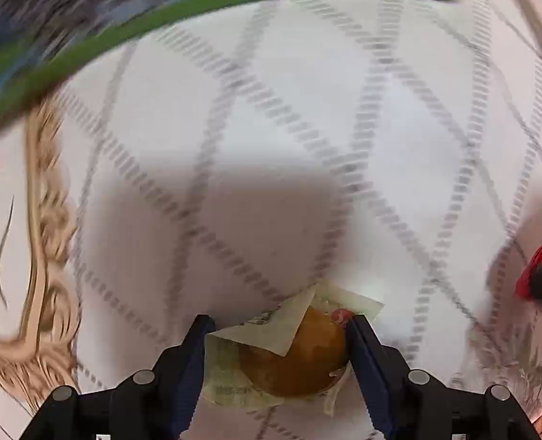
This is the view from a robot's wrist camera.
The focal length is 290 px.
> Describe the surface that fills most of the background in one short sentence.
It is a white surface with a grey diamond pattern and an ornate golden design on the left.
> What's the camera depth reading for the white tablecloth at <276, 168>?
It's 105mm away.
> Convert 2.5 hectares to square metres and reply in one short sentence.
2.5 hectares is 25,000 square metres.
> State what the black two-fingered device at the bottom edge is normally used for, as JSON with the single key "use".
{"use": "gripping and picking up objects"}
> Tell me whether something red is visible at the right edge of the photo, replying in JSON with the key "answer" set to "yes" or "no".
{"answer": "yes"}
> So how far away from us is the surface at <83, 191> in this picture?
It's 106mm away.
